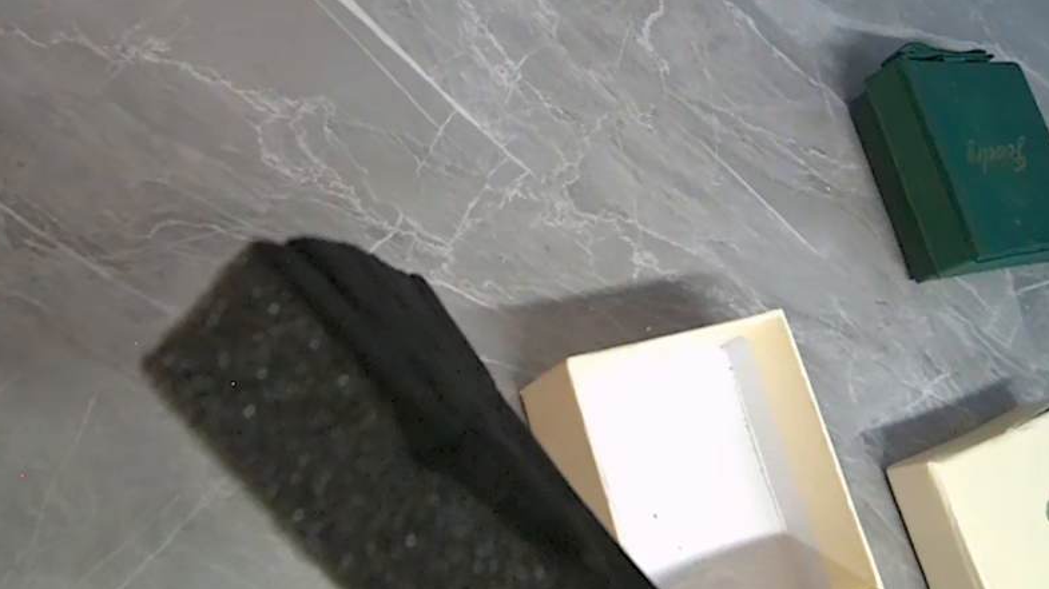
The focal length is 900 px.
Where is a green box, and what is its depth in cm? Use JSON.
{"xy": [974, 186], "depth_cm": 36.5}
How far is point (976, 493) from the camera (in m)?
0.318
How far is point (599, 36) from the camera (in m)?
0.352
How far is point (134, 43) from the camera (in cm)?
26.5
